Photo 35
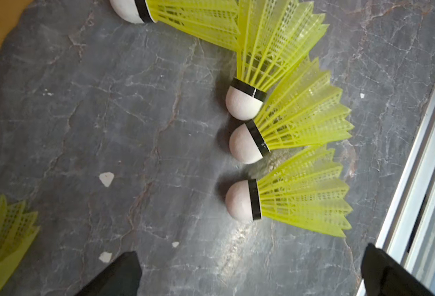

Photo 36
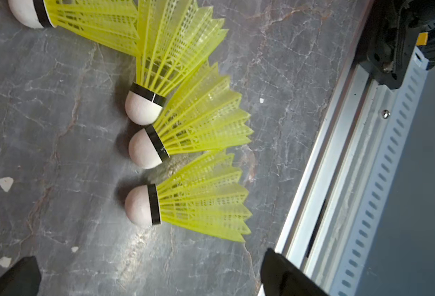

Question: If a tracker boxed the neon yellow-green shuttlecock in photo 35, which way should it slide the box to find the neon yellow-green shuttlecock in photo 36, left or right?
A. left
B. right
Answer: A

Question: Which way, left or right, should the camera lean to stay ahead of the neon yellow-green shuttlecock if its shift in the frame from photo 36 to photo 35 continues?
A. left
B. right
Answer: B

